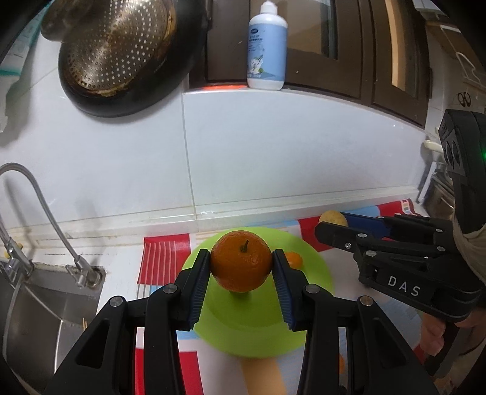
Question: In this photo, would you say the smaller round orange tangerine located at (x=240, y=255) is down or up from the round lime-green plastic plate located at (x=242, y=324)?
Answer: Up.

Question: To end up at the smaller round orange tangerine, does the round lime-green plastic plate located at (x=242, y=324) have to move farther from the camera or closer to it?
Answer: Closer.

Question: Is the smaller round orange tangerine less broad than 60 millimeters? (Y/N)
Answer: Y.

